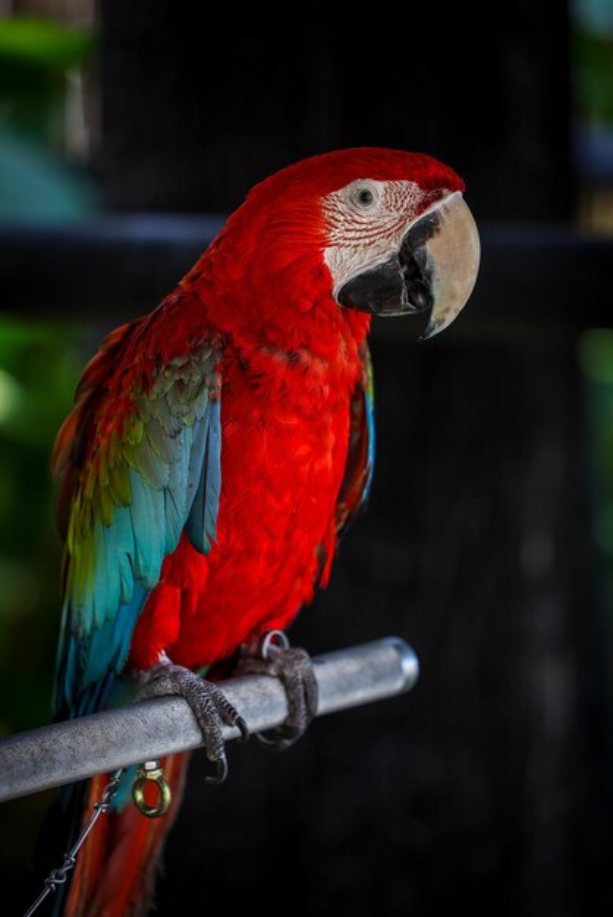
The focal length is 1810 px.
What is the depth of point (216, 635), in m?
1.247
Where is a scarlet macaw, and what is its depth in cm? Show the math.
Location: (235, 447)
Edge pixels: (65, 910), (376, 148)
Span in pixels = √((376 - 65)² + (910 - 148)²) = 823 px
Real span ≈ 53.0 cm
Depth = focal length × real span / span in pixels = 1810 × 53.0 / 823 = 116.6 cm
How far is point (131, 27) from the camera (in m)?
1.663
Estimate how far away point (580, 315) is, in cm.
144.5
